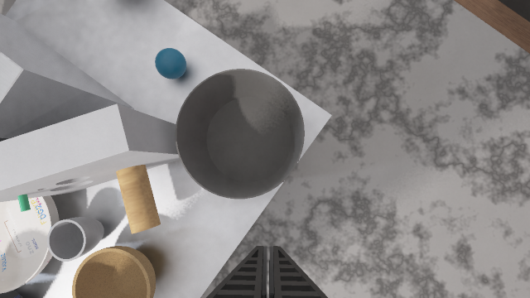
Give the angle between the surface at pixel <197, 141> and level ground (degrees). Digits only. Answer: 77
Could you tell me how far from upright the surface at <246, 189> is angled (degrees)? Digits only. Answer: 11
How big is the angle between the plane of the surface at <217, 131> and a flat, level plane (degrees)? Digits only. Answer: 0
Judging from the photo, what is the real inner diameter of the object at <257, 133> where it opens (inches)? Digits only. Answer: 5
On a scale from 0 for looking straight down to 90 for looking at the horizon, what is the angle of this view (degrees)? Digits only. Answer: 6
